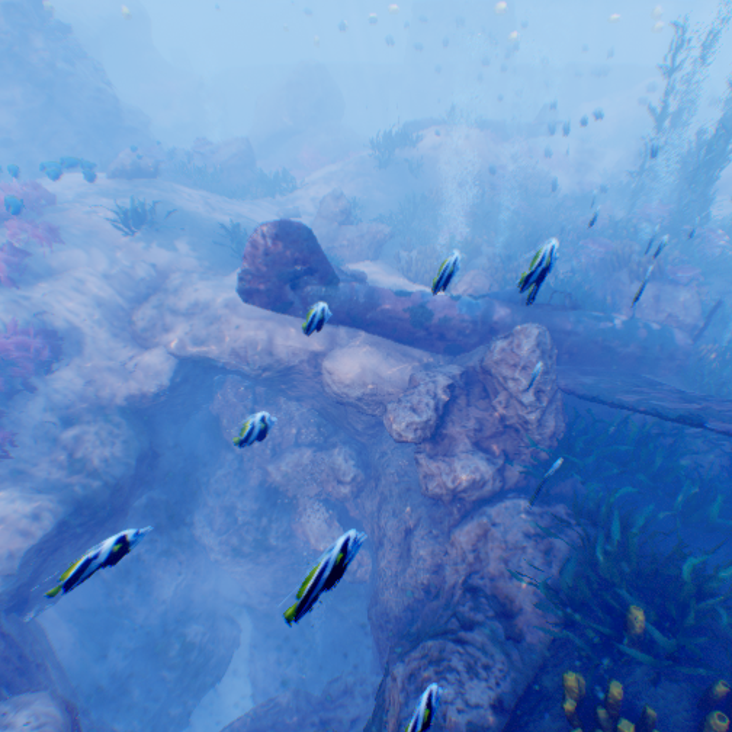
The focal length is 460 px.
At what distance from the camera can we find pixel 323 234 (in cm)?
1719

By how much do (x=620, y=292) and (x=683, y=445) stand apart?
6533mm

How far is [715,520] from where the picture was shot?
280 inches

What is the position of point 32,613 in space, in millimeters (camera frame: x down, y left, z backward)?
(4685, 6254, -8671)

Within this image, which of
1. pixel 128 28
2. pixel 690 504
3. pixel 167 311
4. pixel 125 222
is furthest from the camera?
pixel 128 28

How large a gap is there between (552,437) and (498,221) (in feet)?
51.1

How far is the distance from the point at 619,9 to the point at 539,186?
54.2m

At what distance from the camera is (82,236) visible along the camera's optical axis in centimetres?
1422

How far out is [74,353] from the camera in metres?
12.1

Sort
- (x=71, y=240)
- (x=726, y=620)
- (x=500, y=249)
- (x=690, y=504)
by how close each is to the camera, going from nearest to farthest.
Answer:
(x=726, y=620) → (x=690, y=504) → (x=71, y=240) → (x=500, y=249)

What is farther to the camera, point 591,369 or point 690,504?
point 591,369

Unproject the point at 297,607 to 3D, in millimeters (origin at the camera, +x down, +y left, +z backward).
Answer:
(1405, 395, -2622)

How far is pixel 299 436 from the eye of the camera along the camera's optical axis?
42.0 ft

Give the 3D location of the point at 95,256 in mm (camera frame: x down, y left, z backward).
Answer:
(-3103, 7776, -13848)

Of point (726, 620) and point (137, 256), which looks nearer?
point (726, 620)

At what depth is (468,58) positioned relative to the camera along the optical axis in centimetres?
4501

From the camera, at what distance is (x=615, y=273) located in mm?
14482

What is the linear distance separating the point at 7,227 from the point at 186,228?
4.87m

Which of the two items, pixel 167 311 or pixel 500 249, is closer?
pixel 167 311

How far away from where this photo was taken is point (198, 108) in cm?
3850

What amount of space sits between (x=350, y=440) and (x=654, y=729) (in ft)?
28.9

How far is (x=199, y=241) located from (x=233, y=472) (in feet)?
26.1

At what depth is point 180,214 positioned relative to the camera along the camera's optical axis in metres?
16.8
